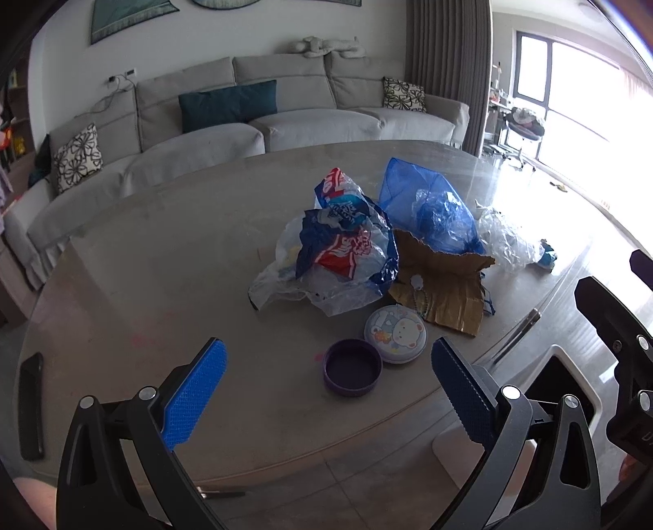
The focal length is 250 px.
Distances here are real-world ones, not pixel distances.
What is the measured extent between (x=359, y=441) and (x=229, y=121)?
63.61 inches

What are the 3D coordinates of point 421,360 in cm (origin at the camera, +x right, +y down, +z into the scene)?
(8.0, 7.3, 19.4)

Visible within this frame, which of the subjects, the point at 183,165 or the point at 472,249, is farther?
the point at 183,165

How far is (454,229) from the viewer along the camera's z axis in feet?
0.86

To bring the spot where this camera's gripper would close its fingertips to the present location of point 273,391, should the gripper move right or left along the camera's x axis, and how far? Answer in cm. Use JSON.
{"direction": "left", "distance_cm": 4.1}

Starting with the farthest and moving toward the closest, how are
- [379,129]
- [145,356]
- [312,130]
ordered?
1. [379,129]
2. [312,130]
3. [145,356]

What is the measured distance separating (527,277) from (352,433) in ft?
1.00

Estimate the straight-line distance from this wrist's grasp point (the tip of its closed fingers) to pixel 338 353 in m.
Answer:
0.07

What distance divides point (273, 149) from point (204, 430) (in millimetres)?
1240

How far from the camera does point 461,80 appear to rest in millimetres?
1464

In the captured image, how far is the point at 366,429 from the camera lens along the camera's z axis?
15.3 centimetres

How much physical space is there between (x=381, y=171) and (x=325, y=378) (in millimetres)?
468

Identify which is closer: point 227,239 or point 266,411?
point 266,411

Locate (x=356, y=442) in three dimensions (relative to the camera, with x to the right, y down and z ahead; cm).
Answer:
(2.1, 11.9, 14.8)

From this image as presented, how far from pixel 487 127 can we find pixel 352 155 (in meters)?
3.45

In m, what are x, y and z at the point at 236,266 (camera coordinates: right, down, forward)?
(-0.106, -0.009, 0.282)

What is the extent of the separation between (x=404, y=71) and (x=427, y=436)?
282.5 centimetres

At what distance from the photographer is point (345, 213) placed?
22.9 centimetres

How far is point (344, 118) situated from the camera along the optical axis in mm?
1240

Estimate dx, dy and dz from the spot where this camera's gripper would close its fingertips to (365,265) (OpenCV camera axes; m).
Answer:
(0.028, -0.041, 0.051)

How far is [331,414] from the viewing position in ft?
0.53

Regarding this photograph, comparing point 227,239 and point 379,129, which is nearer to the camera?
point 227,239

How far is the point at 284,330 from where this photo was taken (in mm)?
218

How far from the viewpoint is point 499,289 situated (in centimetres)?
25.3

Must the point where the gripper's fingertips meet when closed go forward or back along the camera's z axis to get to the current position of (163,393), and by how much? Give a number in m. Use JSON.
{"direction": "back", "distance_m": 0.065}

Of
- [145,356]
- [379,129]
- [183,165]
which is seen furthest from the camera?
[379,129]

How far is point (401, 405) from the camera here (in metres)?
0.17
